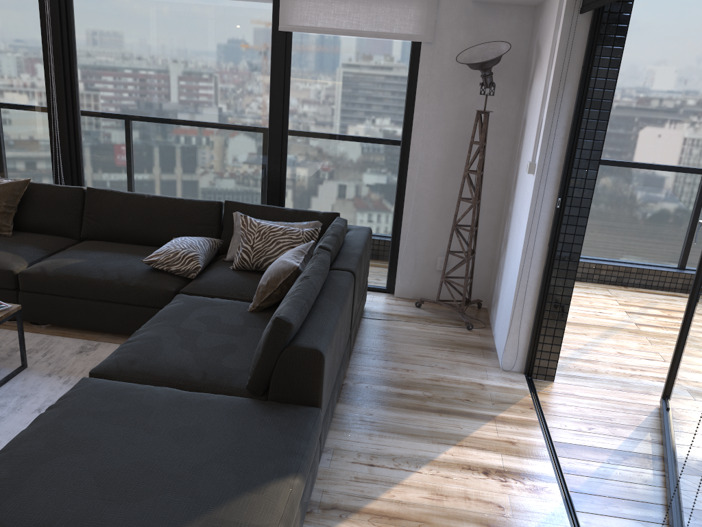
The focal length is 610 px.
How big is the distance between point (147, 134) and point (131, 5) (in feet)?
2.89

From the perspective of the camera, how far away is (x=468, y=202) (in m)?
3.99

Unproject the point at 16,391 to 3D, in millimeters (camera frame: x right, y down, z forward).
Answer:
(-1615, 571, 2931)

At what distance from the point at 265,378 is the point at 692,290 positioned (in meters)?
2.24

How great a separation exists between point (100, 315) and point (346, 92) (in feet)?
7.15

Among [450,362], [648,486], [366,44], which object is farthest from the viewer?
[366,44]

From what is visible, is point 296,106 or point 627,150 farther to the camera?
point 627,150

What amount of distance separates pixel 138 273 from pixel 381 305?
5.56 feet

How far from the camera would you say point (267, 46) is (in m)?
4.19

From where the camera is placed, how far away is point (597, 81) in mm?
3013

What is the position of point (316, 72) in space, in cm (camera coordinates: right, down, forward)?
(-24, -139, 421)

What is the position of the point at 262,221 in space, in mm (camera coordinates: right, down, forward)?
(-547, -313, 3742)

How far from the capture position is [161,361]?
257cm

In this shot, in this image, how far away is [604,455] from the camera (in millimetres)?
2883

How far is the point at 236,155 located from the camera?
446 centimetres

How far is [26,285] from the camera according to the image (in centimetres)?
351

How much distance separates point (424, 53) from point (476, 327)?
6.09 feet

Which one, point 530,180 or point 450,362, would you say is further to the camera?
point 450,362

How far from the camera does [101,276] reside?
3.49 meters

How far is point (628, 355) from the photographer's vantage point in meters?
3.98

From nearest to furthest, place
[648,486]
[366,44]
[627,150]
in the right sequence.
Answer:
1. [648,486]
2. [366,44]
3. [627,150]

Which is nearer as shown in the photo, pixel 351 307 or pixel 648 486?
pixel 648 486

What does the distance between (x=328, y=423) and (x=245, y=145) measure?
2.44 meters
